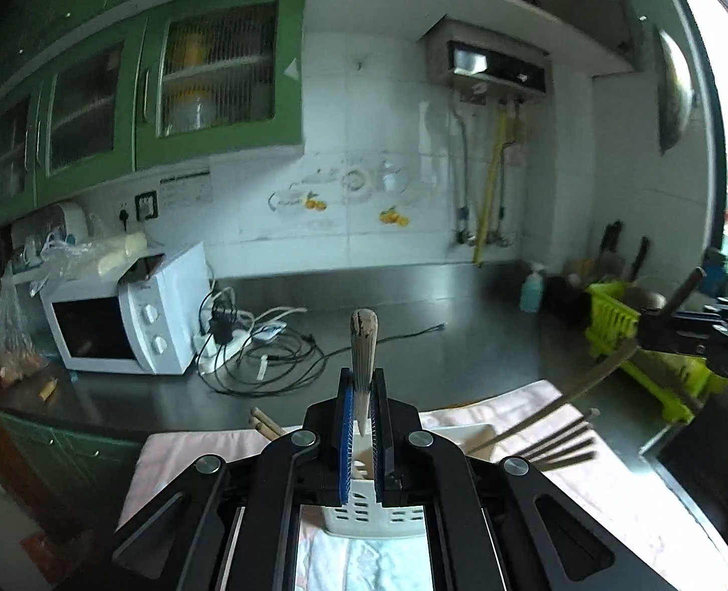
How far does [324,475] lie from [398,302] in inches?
37.69

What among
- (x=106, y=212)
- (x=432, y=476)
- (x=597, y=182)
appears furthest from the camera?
(x=597, y=182)

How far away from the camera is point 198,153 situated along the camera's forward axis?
19.31 inches

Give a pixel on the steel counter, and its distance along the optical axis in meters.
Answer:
[462, 316], 0.916 meters

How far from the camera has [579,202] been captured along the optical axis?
2.780ft

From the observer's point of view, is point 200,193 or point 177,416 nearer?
point 177,416

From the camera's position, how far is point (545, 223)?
0.902 meters

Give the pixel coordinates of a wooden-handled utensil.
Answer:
(363, 348)

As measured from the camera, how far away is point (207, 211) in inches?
32.13

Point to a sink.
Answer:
[707, 472]

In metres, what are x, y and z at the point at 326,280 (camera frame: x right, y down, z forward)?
(-0.115, -0.046, 0.949)

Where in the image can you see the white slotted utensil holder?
[375, 511]

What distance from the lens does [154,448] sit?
15.24 inches

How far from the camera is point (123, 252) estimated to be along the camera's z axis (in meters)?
0.615

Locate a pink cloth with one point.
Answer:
(186, 457)

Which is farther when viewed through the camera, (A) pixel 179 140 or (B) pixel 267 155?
(B) pixel 267 155

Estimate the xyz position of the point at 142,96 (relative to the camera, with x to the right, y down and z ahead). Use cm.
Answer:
(-45.2, -40.8, 40.8)

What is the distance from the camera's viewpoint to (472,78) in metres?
0.656

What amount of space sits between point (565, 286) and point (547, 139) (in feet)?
1.625

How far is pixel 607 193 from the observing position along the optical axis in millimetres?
788

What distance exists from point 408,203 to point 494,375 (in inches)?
22.51

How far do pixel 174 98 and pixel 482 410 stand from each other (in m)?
0.916

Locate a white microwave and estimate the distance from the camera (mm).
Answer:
[125,316], 507 mm
